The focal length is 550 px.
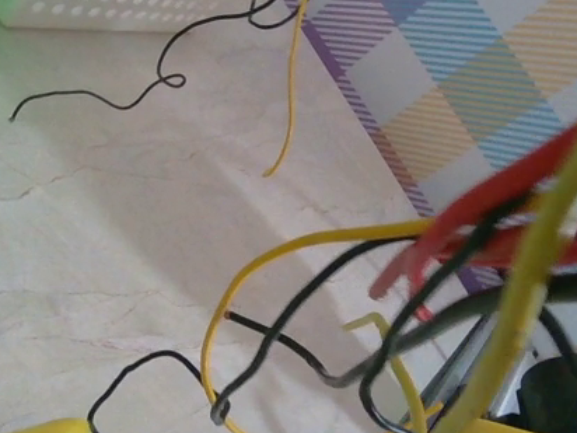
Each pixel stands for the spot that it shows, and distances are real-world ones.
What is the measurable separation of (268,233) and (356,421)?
0.148m

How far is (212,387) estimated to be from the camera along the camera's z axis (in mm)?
302

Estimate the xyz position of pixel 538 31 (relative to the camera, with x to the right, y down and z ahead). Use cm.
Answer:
(27.2, -20.1, 62.0)

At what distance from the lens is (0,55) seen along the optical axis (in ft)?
1.044

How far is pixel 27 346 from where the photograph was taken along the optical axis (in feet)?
0.790

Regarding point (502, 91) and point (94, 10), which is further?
point (502, 91)

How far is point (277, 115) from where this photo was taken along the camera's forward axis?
52.2 cm

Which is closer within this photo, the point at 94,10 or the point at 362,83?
the point at 94,10

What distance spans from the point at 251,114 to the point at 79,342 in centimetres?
28.3

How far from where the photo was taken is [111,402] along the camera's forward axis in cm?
25.6

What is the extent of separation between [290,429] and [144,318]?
4.46 inches

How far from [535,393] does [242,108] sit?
31.3 centimetres

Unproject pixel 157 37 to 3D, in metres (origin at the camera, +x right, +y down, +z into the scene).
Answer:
(-0.106, -0.145, 0.444)

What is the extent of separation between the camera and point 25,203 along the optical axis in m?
0.279

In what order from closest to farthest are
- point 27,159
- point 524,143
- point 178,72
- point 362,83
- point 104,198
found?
point 27,159, point 104,198, point 178,72, point 524,143, point 362,83

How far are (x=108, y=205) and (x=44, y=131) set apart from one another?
5.6 centimetres

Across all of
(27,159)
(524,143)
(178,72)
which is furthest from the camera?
(524,143)

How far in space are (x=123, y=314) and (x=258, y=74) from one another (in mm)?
318

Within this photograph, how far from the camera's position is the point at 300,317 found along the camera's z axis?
0.391 meters

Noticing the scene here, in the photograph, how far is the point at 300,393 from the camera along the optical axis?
352 mm

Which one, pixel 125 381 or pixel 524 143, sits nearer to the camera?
pixel 125 381

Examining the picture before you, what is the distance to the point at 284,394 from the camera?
34.1cm

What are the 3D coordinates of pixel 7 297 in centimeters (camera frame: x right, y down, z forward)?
(-13.0, 3.8, 24.6)
